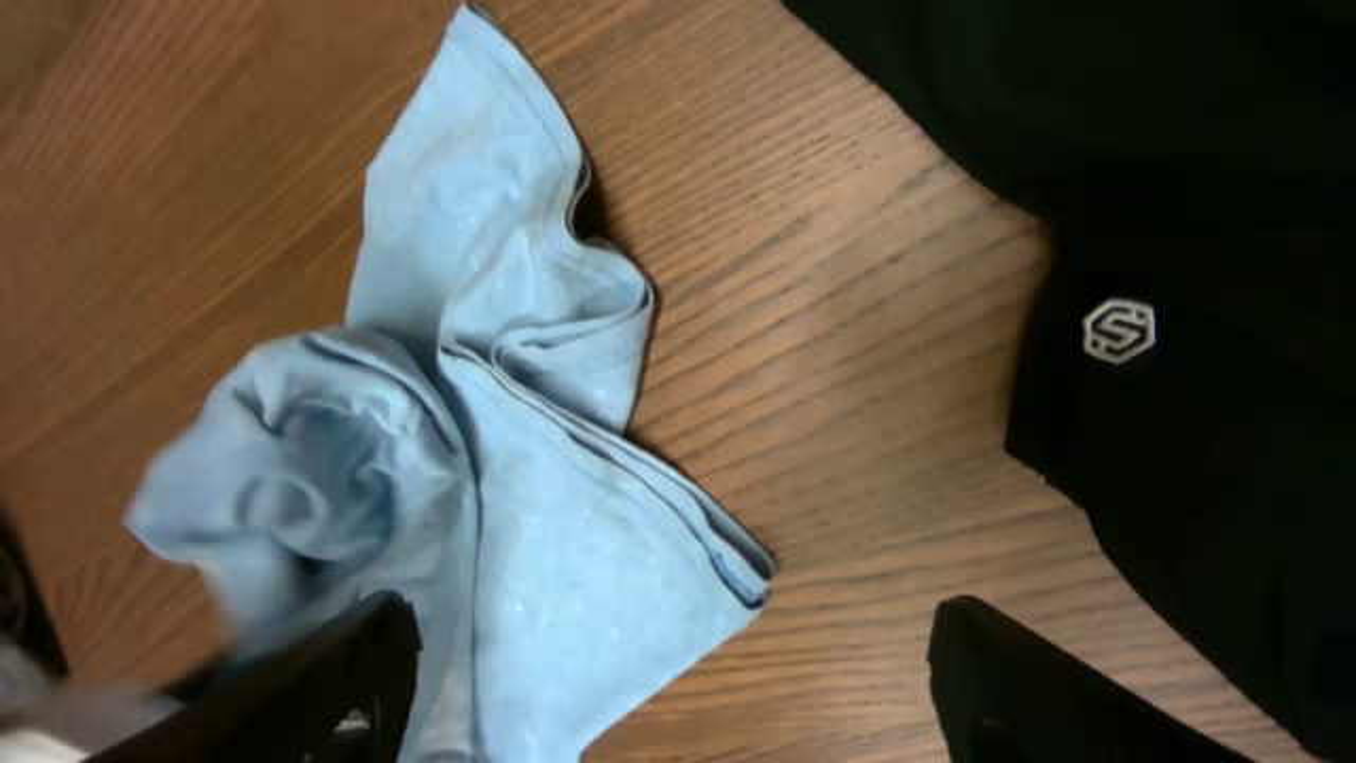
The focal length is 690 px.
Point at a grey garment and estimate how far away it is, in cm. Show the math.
Pixel: (407, 458)
Endpoints: (348, 315), (749, 617)
Span in pixels = √((749 - 348)² + (617 - 315)²) = 502 px
True span ≈ 22.3 cm
Depth = focal length × true span / span in pixels = 690 × 22.3 / 502 = 30.7 cm
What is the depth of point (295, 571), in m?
0.274
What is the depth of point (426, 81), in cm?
27.9
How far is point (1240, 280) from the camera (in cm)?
16.4
